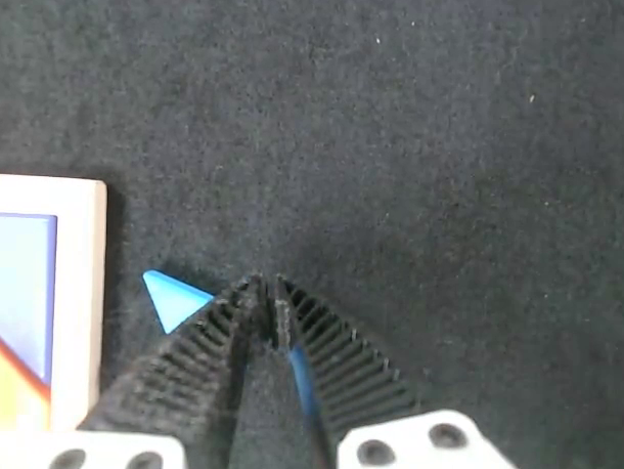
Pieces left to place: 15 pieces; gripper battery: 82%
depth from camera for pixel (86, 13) 0.131 m.
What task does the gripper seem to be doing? Picking up a puzzle piece
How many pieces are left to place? 15 pieces
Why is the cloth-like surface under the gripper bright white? It isn't; it's dark, nearly black.
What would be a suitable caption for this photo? A gripper reaches for a blue piece beside a wood-framed tray.
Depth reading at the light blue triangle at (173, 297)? 0.130 m.
